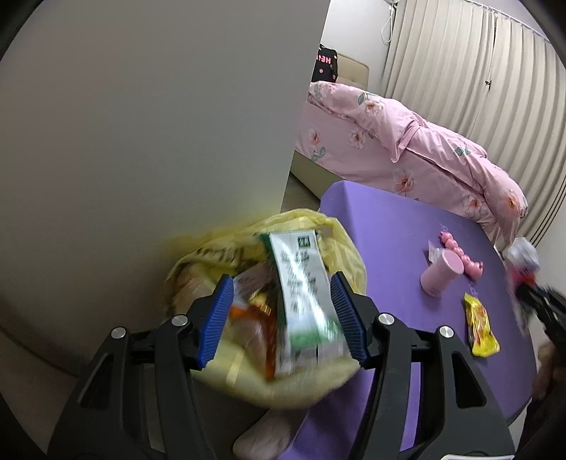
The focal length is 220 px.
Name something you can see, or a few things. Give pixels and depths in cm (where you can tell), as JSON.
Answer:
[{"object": "white wall", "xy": [159, 123], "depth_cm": 15.1}, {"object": "yellow trash bag", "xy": [340, 243], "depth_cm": 29.5}, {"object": "yellow snack packet", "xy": [481, 329]}]

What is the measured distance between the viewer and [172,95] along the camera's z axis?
14.1 centimetres

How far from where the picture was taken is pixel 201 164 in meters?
0.200

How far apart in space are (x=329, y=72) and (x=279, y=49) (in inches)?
86.80

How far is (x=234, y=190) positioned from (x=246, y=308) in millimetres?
132

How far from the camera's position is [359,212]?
0.417 metres

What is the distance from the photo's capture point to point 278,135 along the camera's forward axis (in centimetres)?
22.6

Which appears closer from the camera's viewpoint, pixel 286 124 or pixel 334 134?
pixel 286 124

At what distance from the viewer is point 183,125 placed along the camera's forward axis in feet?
0.539

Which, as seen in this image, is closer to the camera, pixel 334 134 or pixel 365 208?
pixel 365 208

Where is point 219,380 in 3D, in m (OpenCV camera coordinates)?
(-0.055, 0.139, 0.153)

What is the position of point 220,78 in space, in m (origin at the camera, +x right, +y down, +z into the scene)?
(-0.052, -0.128, 0.152)

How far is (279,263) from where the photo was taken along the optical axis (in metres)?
0.217

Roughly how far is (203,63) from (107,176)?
13.1cm

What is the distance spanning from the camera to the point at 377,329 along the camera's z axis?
6.7 centimetres

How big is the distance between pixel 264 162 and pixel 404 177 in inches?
29.26

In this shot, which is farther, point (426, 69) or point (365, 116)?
point (426, 69)

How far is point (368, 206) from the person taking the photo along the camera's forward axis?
1.433 ft
